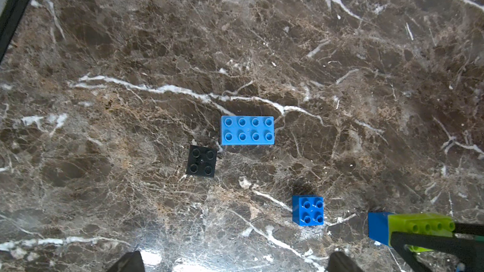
the blue brick near <243, 129> aperture needed (centimeters): 3
estimated width of the near-black square plastic brick near <201, 155> (centimeters): 3
the near-black square plastic brick near <201, 155> distance from lens (centimeters): 24
the blue brick near <243, 129> max extent (centimeters): 6
the blue brick near <243, 129> z-depth (centimeters): 25
